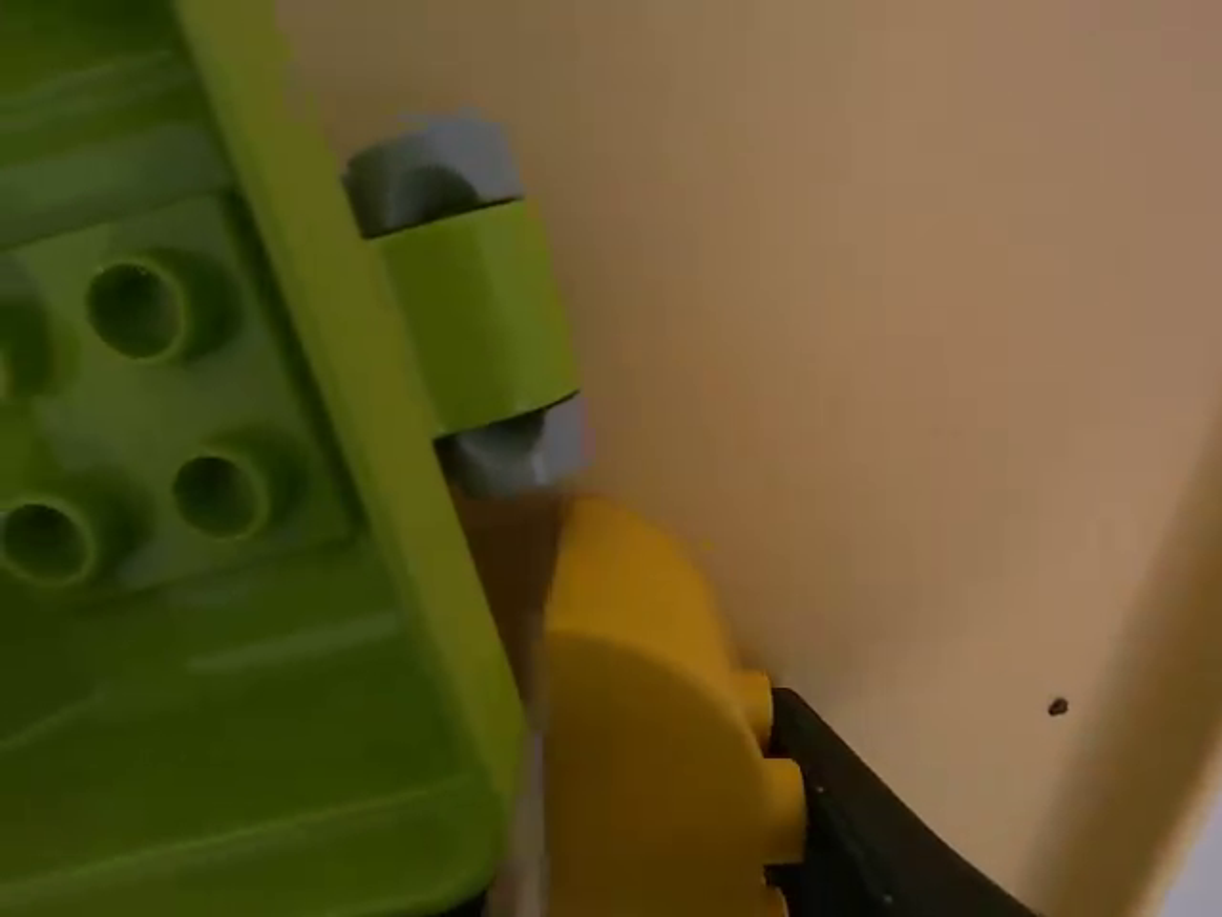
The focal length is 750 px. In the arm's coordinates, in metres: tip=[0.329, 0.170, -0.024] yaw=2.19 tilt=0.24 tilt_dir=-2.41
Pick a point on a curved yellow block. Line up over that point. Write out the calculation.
Curved yellow block: at (673, 812)
Going straight down, the gripper lands at: (631, 736)
Gap right in the image ≈ 0.004 m
Gap up in the image ≈ 0.008 m (measured parallel to the ground, though from here the point appears below the landing spot)
Image right, in the arm's axes = (cos(yaw), sin(yaw)) = (cos(2.19), sin(2.19)) = (-0.580, 0.814)
Image up, in the arm's axes = (-sin(yaw), cos(yaw)) = (-0.814, -0.580)
Move = gap right × image right + gap up × image up = 0.004 × (-0.580, 0.814) + 0.008 × (-0.814, -0.580) = (-0.009, -0.001) m
Goal = tip + move = (0.329, 0.170) + (-0.009, -0.001) = (0.320, 0.169) m
Length of the move = √((-0.009)² + (-0.001)²) = 0.009 m
Already lined up (within 0.02 m)? 0.009 < 0.02, so yes
